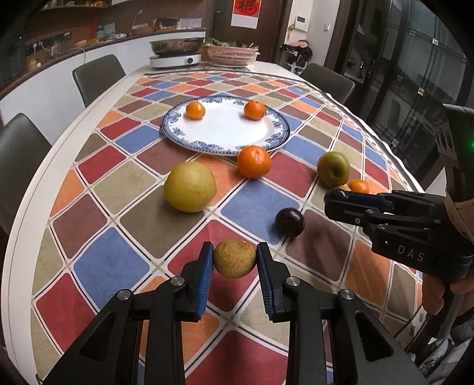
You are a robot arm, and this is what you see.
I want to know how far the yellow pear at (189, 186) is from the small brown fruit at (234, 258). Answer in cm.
7.7

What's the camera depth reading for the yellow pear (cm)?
15.2

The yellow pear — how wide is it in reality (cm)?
4.6

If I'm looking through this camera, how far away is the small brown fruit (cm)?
10.4

